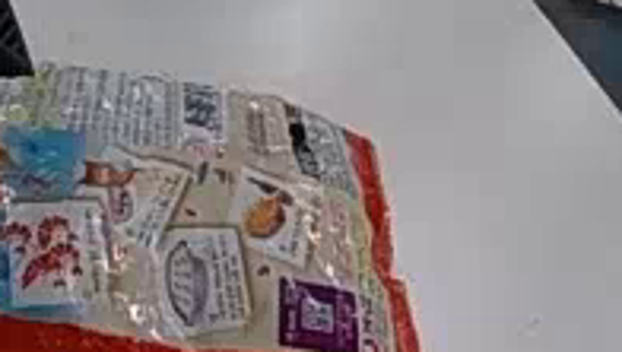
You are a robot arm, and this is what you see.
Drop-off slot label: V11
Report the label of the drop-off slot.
The drop-off slot is labelled V11.
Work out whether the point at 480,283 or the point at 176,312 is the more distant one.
The point at 480,283.
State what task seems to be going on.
The camera seems to be viewing a package on a white surface, possibly to pick it up.
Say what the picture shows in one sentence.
The picture shows a printed plastic package with red edges resting on a white surface.
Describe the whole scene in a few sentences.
A shiny plastic package with red edges lies on a plain white surface. It is covered with small printed text, little pictures on pale cards, a blue patch and a purple square. Dark areas show at the upper corners of the view.
